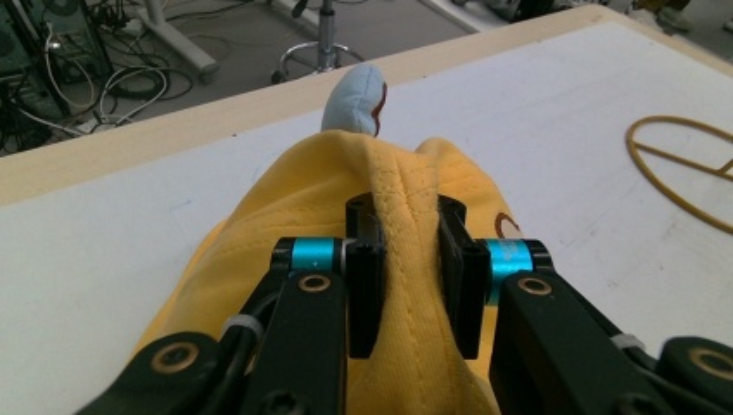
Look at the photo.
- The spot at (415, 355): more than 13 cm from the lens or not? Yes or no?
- No
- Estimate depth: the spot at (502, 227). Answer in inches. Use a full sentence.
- Measured from the camera, the spot at (502, 227) is 5.9 in away.
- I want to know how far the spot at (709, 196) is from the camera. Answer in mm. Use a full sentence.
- The camera sees the spot at (709, 196) at a depth of 316 mm.
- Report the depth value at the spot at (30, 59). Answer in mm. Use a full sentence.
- The camera is separated from the spot at (30, 59) by 996 mm.
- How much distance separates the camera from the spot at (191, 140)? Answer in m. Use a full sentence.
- The camera is separated from the spot at (191, 140) by 0.288 m.
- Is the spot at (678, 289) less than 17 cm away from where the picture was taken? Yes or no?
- No
